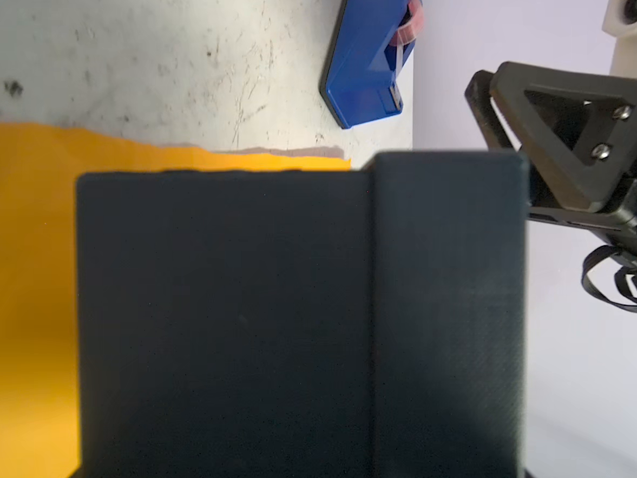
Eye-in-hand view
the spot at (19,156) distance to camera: 13.6 centimetres.
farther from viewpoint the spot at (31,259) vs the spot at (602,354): The spot at (602,354).
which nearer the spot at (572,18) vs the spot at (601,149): The spot at (601,149).
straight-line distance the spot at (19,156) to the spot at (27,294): 5.1 centimetres.
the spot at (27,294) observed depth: 14.3 centimetres.
